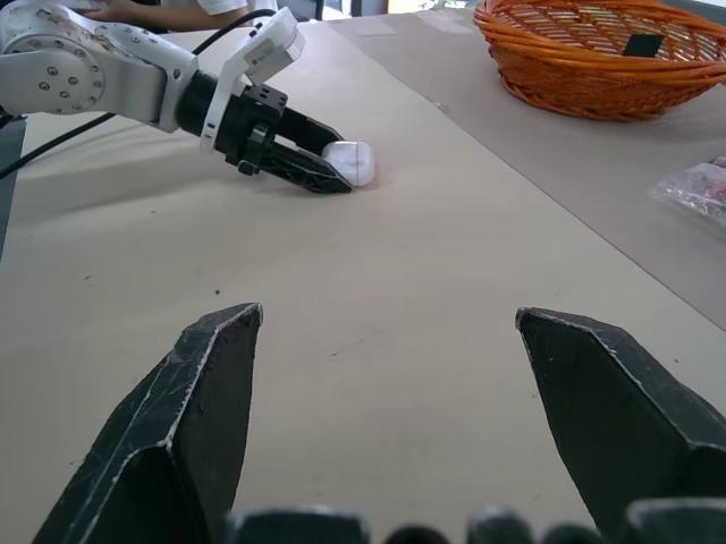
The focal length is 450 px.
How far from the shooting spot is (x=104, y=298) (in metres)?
0.260

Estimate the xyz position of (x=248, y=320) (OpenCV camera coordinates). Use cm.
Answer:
(-2.4, 1.0, 9.2)

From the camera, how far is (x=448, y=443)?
19.9 cm

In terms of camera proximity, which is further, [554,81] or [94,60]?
[554,81]

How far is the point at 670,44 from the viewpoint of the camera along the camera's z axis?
50.9 centimetres

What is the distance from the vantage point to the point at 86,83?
0.935 feet

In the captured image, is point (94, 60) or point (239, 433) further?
point (94, 60)

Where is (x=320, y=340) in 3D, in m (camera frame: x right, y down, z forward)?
(-0.025, 0.037, 0.242)

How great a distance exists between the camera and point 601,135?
16.90 inches

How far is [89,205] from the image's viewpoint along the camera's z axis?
325 mm

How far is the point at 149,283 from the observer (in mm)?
270

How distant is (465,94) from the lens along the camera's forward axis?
0.495 m

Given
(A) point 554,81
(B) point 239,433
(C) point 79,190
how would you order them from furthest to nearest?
1. (A) point 554,81
2. (C) point 79,190
3. (B) point 239,433

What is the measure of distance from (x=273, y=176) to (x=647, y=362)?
0.331 metres

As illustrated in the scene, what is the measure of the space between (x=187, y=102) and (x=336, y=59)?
1.012ft

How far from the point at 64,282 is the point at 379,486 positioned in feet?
0.733

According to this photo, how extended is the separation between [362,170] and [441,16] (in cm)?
53.4

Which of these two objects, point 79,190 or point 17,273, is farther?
point 79,190

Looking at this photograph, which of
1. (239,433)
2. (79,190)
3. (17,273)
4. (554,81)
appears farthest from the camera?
(554,81)

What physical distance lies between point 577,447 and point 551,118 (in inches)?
17.66

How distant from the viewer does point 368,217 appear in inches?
12.78

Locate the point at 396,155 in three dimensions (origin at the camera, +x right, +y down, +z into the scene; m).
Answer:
(0.027, -0.104, 0.391)

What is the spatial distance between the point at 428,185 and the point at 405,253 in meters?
0.087
